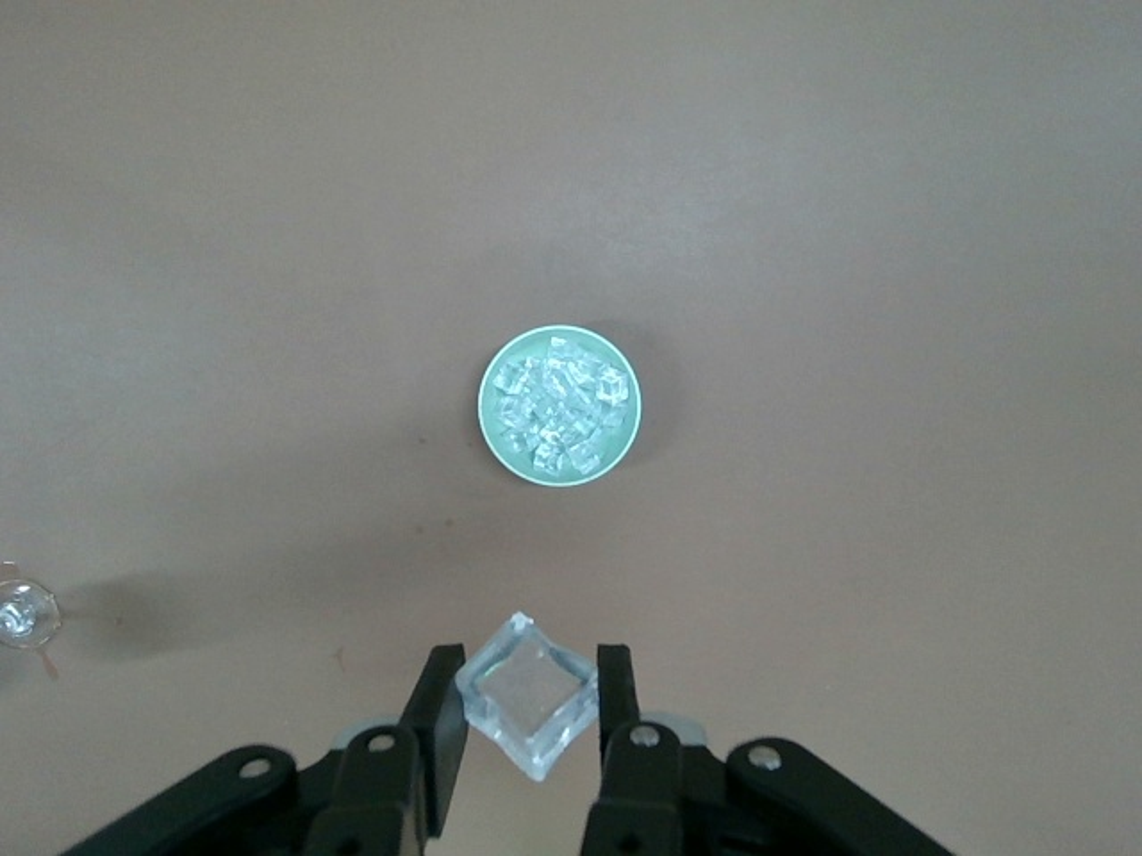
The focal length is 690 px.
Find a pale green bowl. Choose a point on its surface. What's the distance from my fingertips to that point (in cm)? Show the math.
Where the fingertips would meet: pixel (529, 682), depth ≈ 16.4 cm
Pale green bowl: pixel (562, 403), depth ≈ 58.8 cm
Forward = object depth - fingertip depth = 58.8 - 16.4 = 42.4 cm
Right of the fingertips ≈ 0.1 cm
Down from the fingertips ≈ -8.3 cm
Straight-line distance = sqrt(forward^2 + right^2 + down^2) = sqrt(42.4^2 + 0.1^2 + (-8.3)^2) = 43.2 cm
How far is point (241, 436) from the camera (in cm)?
62.3
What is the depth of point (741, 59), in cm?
56.8
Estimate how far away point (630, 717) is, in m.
0.123
